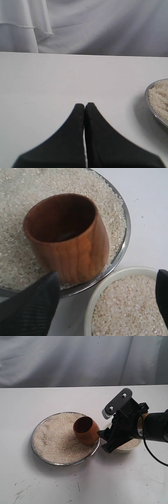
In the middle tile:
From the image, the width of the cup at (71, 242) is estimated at seven centimetres.
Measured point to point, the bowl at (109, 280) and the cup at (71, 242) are eight centimetres apart.
